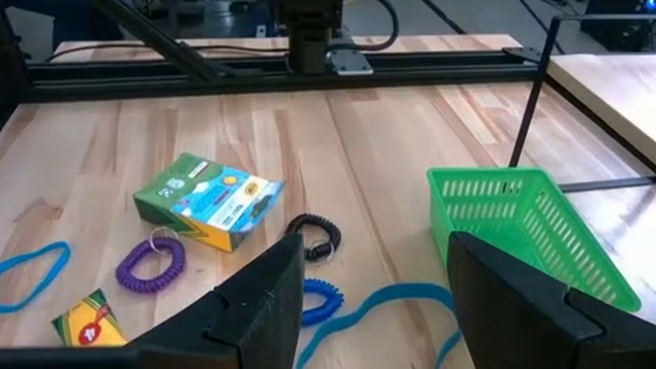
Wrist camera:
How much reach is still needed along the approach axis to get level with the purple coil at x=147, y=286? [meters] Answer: 0.187 meters.
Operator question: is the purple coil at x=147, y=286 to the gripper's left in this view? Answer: Yes.
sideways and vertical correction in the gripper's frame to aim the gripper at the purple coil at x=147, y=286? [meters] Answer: 0.161 meters to the left and 0.133 meters down.
